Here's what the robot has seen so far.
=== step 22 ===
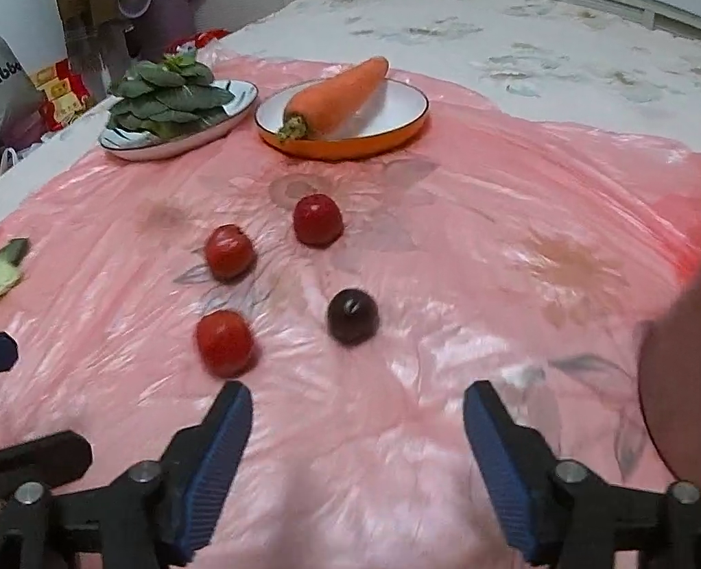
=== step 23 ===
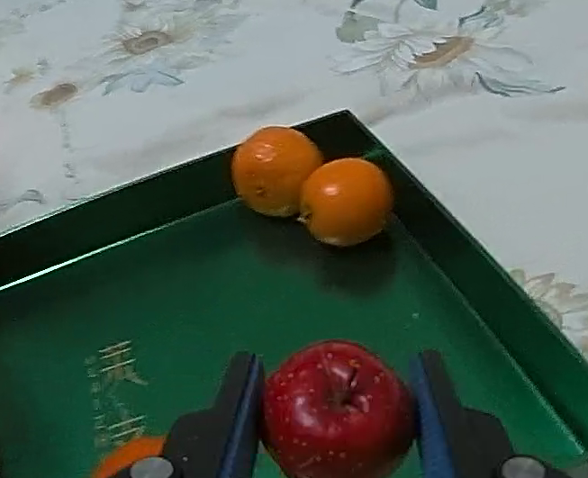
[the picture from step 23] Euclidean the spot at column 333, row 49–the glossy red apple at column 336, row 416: 35 centimetres
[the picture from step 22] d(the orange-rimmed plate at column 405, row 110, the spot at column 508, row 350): 28 centimetres
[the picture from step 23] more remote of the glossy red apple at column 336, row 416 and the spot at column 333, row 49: the spot at column 333, row 49
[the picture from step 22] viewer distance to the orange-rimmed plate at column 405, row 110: 39 centimetres
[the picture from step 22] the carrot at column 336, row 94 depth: 36 centimetres
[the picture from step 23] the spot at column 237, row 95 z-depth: 37 centimetres
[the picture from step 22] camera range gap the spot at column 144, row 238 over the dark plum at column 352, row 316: 7 centimetres
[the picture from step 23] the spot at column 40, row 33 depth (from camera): 63 centimetres
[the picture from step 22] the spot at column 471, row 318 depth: 22 centimetres
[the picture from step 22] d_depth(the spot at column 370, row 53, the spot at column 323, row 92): 21 centimetres
